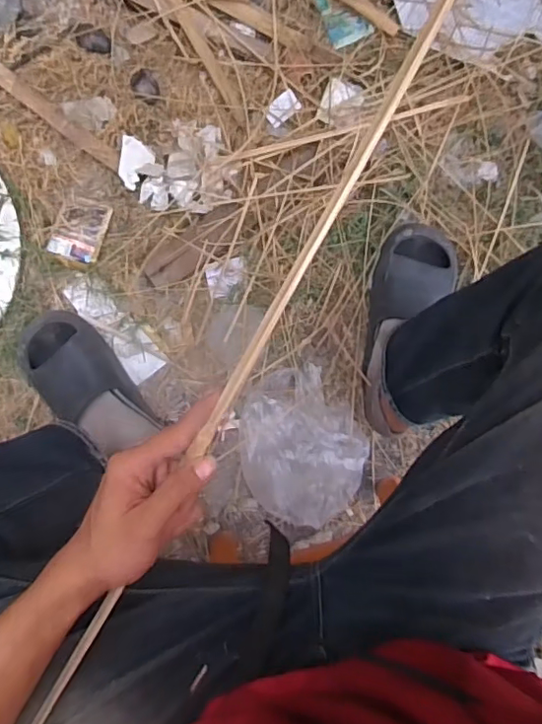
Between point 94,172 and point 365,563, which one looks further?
point 94,172

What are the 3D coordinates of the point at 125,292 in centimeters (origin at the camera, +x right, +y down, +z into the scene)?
(-21.7, -10.4, 81.9)

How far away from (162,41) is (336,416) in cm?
61.2

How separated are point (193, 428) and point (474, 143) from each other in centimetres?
67.7

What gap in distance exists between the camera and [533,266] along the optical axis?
442 mm

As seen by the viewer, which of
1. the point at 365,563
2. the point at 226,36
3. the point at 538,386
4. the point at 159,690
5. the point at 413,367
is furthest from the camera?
the point at 226,36

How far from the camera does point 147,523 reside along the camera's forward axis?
369 mm

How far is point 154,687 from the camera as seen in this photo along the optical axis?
47.3 centimetres

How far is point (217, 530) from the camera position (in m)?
0.855

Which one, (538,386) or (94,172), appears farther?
(94,172)

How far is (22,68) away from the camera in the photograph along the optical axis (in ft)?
2.569

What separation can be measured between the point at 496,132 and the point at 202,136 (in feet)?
1.444

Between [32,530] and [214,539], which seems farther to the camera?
[214,539]

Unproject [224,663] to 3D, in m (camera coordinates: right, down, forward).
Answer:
(-0.043, 0.274, 0.500)

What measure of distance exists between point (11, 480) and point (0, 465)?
32 mm

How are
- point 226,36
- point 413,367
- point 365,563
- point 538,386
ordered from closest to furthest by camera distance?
point 538,386
point 365,563
point 413,367
point 226,36

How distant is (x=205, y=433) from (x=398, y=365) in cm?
38.2

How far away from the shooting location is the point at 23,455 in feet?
2.003

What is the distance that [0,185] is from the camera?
0.786 m

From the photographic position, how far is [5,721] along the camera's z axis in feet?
1.209

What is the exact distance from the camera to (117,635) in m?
0.466

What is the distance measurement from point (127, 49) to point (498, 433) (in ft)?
2.442

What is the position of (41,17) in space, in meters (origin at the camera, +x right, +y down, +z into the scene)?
(-0.328, -0.493, 0.785)
